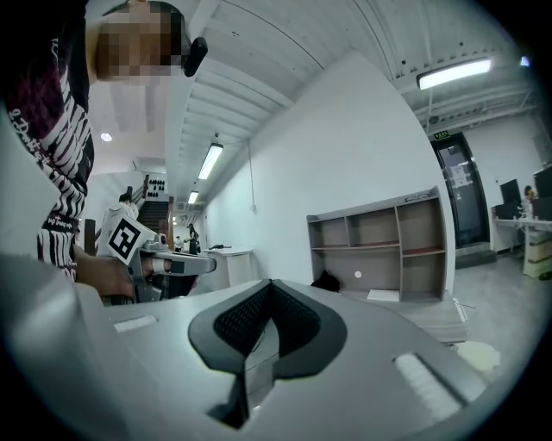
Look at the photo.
* **range to the point at [323, 234] (meters):** 1.031
* **depth reading for the point at [323, 198] (meters):** 1.042
* **foreground pick, the point at [304, 152] vs the point at [168, 168]:** point at [304, 152]
* **the point at [261, 177] ↔ the point at [168, 168] distance (meters):** 2.087
* **range to the point at [291, 257] (meters):** 1.330
* **est. distance the point at [304, 152] to the point at [323, 198] (meters):** 0.513
* **viewer distance to the point at [342, 258] (meters):** 0.903
